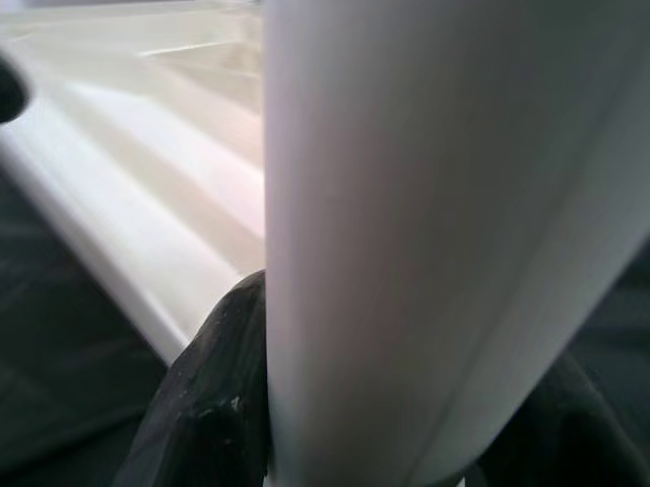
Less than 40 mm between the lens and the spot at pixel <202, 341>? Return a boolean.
False
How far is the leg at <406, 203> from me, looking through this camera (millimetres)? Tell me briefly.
Depth: 49 mm.
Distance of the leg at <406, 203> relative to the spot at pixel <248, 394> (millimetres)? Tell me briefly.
My estimate is 34 mm.
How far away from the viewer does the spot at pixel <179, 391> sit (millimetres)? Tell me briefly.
Its depth is about 58 mm.
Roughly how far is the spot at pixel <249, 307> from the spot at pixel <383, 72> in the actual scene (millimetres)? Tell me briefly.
They're about 40 mm apart.
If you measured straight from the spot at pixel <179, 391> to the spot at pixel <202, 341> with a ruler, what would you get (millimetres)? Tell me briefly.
Straight line: 8 mm.
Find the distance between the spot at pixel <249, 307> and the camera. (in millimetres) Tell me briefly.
About 65 mm from the camera.
